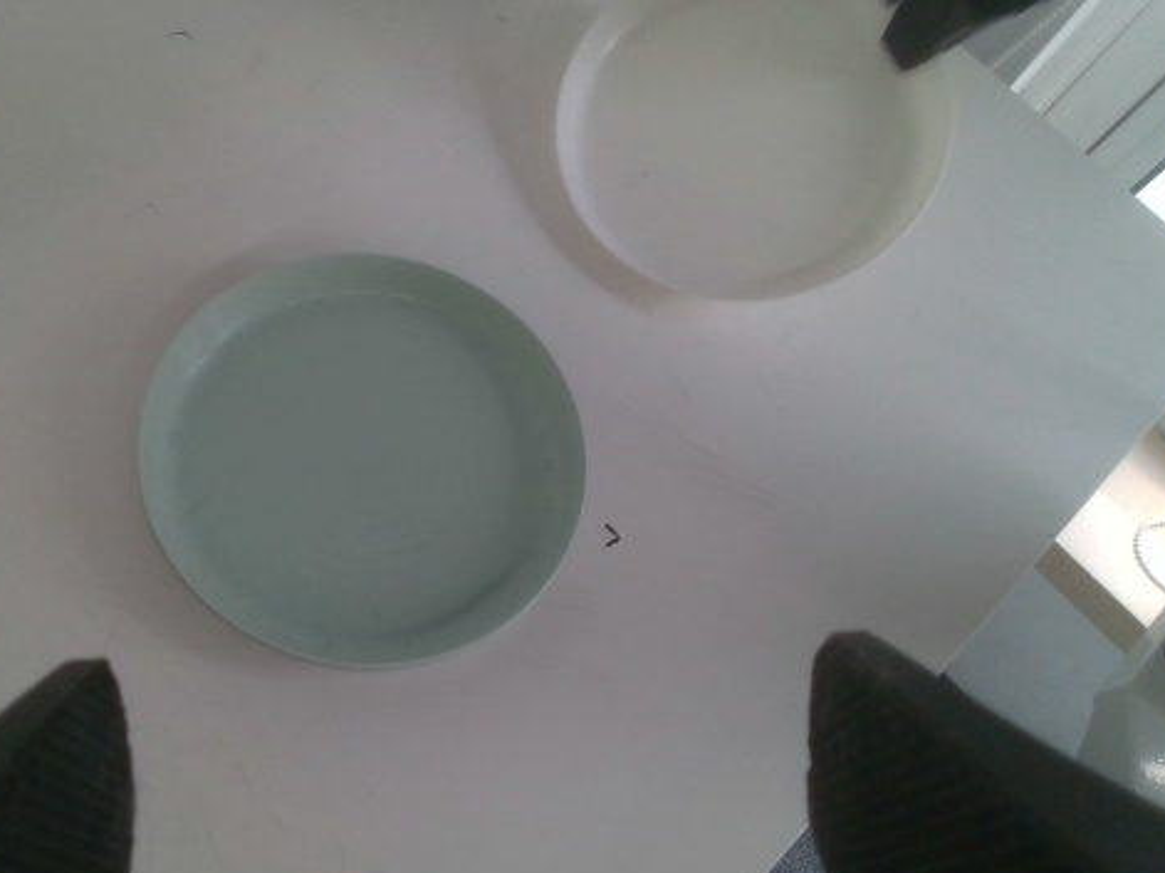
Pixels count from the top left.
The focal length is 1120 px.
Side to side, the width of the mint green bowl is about 188 millimetres.
